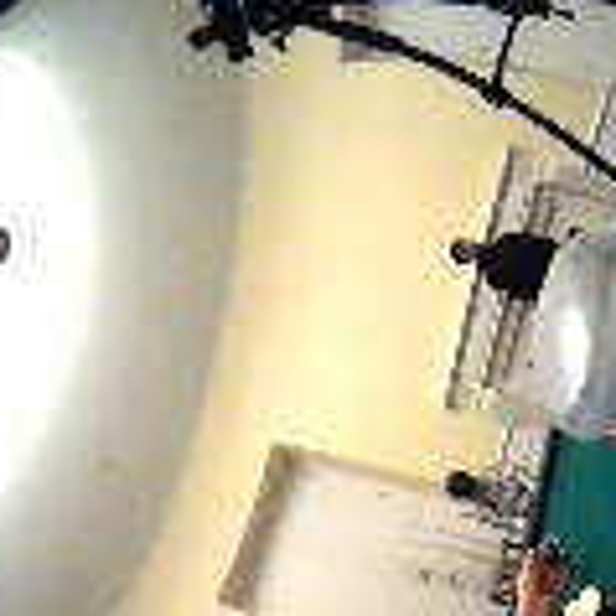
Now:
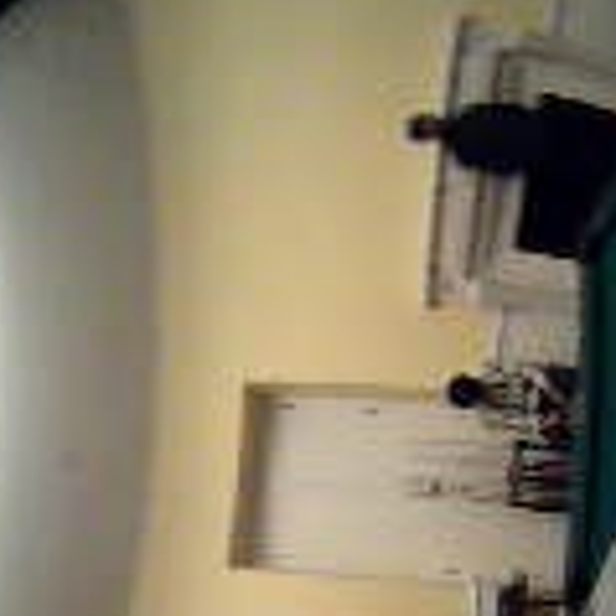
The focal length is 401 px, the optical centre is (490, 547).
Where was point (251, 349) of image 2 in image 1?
[285, 413]
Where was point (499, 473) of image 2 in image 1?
[483, 568]
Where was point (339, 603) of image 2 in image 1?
out of view
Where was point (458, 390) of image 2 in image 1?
[456, 485]
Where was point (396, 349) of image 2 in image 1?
[410, 439]
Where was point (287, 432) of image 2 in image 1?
[300, 496]
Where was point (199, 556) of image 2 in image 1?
[194, 586]
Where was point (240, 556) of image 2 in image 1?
[231, 596]
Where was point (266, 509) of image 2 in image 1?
[265, 560]
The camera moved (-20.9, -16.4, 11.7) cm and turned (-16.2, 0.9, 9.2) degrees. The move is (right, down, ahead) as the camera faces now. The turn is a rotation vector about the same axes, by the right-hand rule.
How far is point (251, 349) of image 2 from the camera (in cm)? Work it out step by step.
Match in image 1: (285, 413)
Lens distortion: too large to triangulate
Estimated depth ≈ 261.0 cm
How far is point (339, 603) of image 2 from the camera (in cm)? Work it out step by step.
Match in image 1: out of view, so can't triangulate
Estimated depth ≈ 284.5 cm
